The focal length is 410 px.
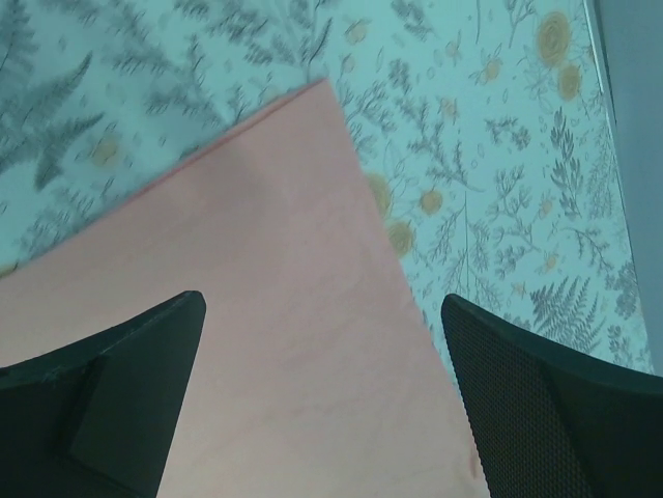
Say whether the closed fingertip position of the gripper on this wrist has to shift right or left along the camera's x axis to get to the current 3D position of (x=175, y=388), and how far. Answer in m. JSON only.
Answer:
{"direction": "left", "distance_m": 0.043}

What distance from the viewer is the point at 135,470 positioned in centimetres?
9.7

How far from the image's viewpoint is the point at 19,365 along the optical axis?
80 mm

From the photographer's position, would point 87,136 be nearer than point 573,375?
No

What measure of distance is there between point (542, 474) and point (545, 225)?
33.9 centimetres

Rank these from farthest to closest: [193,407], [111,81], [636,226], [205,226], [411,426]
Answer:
[636,226]
[411,426]
[193,407]
[205,226]
[111,81]

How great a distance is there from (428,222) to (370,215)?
5.3 centimetres

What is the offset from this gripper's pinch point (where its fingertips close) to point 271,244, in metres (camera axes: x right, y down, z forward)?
(-0.032, -0.023, 0.113)

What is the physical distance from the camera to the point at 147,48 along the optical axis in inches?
8.07

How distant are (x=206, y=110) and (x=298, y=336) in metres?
0.16

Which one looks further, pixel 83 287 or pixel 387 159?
pixel 387 159

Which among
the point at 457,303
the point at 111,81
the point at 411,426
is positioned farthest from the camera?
the point at 411,426

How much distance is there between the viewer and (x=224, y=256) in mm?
251

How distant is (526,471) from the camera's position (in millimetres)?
86

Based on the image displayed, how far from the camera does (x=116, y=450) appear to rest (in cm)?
8.9

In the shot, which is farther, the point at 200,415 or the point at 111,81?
the point at 200,415

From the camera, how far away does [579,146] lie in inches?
14.27

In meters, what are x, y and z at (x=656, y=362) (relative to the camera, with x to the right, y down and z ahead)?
(0.448, 0.148, 0.541)

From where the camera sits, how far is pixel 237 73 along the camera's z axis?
0.741 ft

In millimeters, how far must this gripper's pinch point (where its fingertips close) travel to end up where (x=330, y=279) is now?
139

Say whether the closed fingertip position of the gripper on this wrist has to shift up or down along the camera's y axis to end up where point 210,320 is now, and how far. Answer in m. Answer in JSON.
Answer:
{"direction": "down", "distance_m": 0.025}

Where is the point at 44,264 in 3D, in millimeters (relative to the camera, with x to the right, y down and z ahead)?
(-147, 6, 211)

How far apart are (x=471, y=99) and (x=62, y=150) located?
0.27 meters

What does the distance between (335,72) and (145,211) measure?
0.14 metres

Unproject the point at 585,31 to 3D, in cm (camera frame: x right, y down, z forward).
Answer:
(21.5, -18.1, 32.9)

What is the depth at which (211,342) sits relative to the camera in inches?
10.34

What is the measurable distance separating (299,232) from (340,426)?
16.8cm
